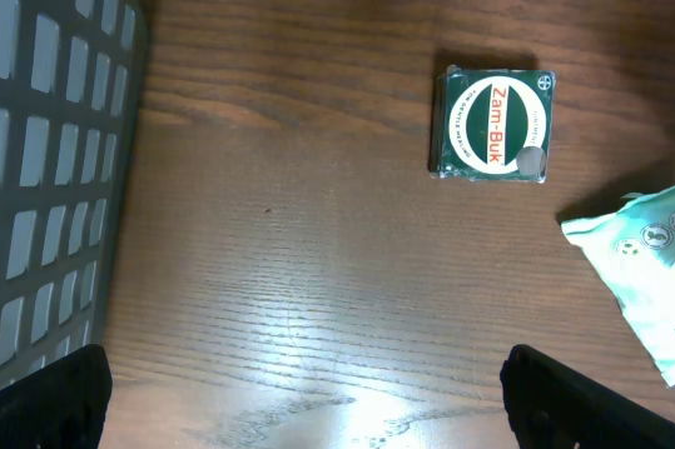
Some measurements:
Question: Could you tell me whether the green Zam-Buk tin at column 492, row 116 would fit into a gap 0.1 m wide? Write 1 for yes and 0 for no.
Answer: 1

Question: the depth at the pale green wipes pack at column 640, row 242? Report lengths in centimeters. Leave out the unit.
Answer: 22.5

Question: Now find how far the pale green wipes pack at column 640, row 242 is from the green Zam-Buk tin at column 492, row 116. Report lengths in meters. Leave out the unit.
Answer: 0.107

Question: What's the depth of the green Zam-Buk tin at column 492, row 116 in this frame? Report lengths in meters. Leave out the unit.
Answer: 0.233

